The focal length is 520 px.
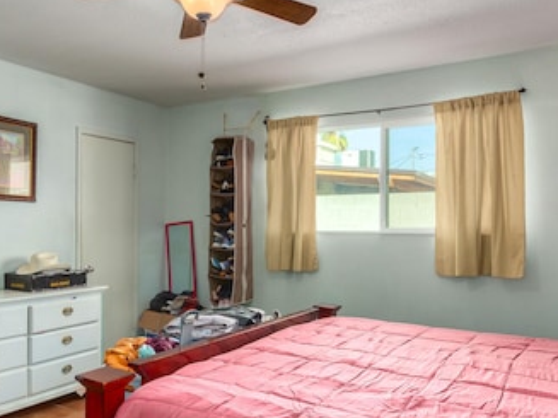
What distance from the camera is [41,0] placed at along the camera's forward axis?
2.61m

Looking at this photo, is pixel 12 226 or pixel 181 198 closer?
pixel 12 226

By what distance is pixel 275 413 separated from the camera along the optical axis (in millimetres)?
1520

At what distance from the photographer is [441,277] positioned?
3715mm

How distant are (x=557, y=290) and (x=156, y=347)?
8.39 feet

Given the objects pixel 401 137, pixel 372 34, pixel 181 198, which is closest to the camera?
pixel 372 34

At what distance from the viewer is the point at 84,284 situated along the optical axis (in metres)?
3.69

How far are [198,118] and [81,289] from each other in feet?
6.64

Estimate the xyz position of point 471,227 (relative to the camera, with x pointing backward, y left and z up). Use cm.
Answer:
(-357, -128, -14)

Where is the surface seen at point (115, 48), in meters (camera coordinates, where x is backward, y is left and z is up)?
(-3.31, 1.07, 1.03)

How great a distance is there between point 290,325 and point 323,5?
1.76 meters

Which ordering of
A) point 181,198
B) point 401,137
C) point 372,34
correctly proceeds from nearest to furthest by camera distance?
point 372,34 < point 401,137 < point 181,198

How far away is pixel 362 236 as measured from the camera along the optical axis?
4.02 meters

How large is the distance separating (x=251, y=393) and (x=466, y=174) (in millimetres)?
2491

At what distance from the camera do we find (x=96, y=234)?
4.24 meters

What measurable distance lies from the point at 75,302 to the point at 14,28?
181cm

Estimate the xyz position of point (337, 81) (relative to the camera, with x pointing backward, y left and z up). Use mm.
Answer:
(-4183, -439, 998)

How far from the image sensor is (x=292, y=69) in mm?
3867

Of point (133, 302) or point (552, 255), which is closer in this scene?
point (552, 255)

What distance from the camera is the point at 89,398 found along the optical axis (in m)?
1.72

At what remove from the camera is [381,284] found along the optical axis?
3.93 meters

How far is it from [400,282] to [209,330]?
1686 mm
